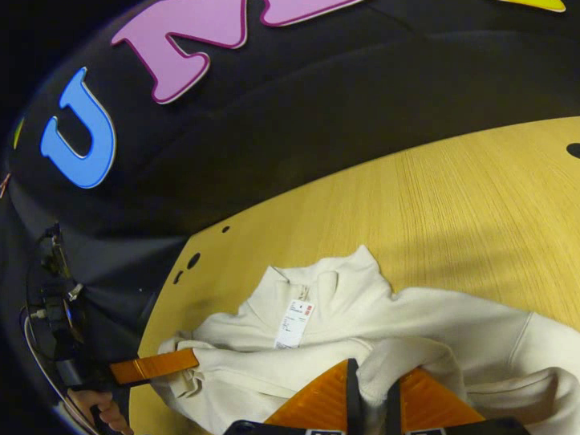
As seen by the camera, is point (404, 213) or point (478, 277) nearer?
point (478, 277)

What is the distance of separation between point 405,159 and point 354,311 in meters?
0.350

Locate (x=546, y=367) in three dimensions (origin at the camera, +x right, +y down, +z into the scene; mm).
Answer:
(171, 120, 79)

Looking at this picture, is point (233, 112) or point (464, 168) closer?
point (464, 168)

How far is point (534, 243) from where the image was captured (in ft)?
0.563

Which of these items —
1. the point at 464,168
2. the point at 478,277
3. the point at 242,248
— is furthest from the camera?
the point at 242,248

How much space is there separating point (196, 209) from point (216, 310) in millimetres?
337

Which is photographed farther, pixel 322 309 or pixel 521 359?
pixel 322 309

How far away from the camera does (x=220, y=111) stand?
398 millimetres

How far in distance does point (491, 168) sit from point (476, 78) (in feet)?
0.576

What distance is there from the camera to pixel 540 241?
168 millimetres

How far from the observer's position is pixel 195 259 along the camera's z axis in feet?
2.270

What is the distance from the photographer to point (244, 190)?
0.599 m

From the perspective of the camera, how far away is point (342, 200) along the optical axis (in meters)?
0.462

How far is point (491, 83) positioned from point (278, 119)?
358mm

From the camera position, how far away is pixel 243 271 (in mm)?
477

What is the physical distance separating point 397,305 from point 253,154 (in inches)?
15.88

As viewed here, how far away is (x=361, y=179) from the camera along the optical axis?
0.482m

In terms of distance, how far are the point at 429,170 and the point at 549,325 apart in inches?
13.13

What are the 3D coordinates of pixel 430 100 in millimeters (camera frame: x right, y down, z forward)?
(206, -226, 335)

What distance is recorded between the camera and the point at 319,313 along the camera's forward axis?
27.5cm

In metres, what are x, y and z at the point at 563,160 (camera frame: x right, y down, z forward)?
(0.377, -0.120, 0.205)

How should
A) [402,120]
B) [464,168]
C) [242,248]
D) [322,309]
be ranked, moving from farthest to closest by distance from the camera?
[242,248] → [402,120] → [464,168] → [322,309]
